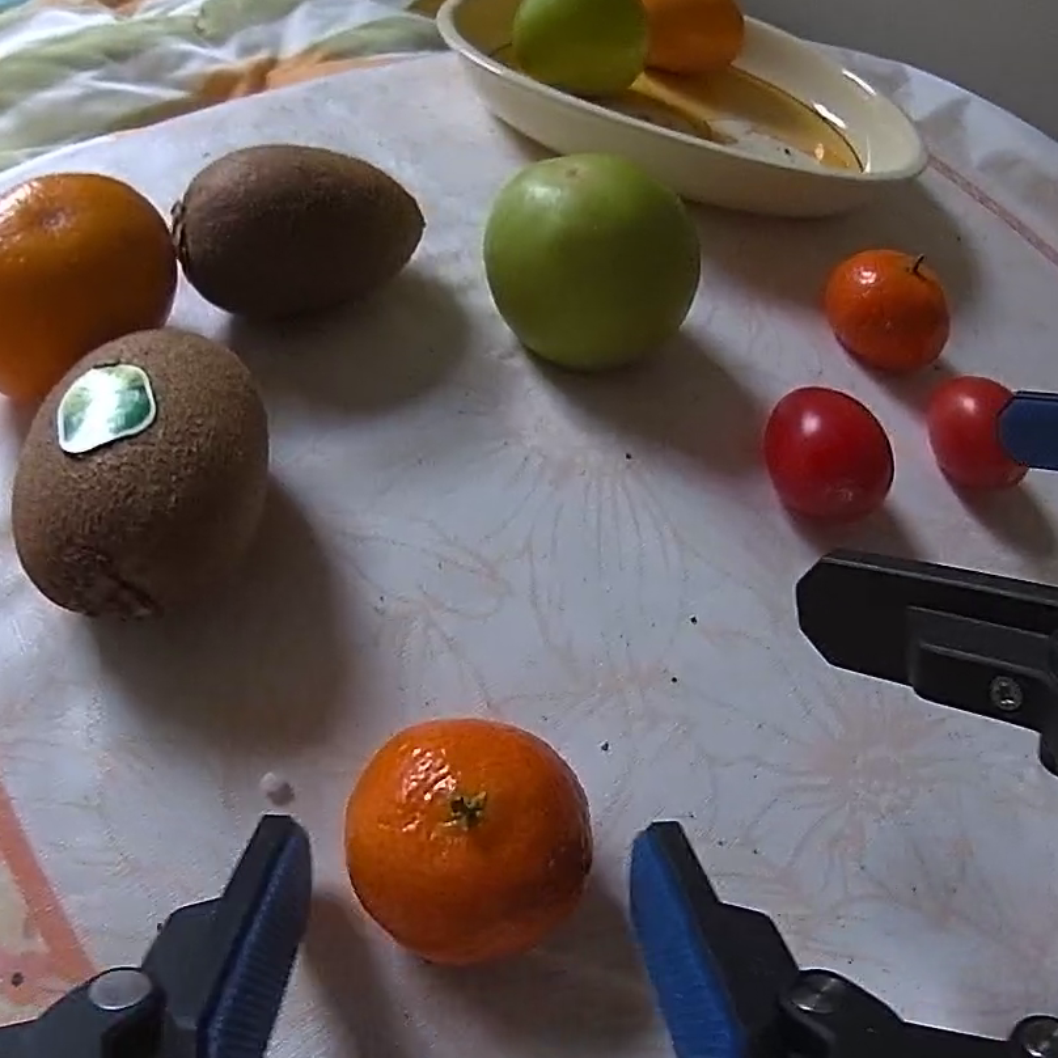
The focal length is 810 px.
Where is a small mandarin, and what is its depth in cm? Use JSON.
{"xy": [468, 838], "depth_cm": 10.2}
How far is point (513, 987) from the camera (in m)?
0.120
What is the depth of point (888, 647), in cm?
10.5
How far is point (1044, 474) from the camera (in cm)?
19.8
